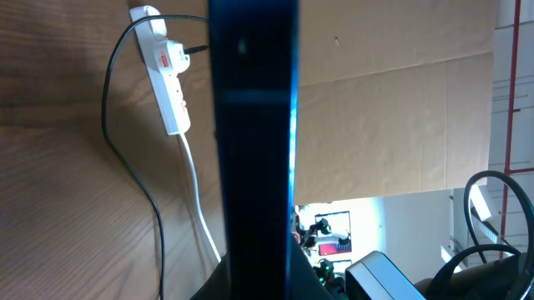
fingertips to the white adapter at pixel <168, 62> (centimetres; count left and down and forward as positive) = (15, -1, 36)
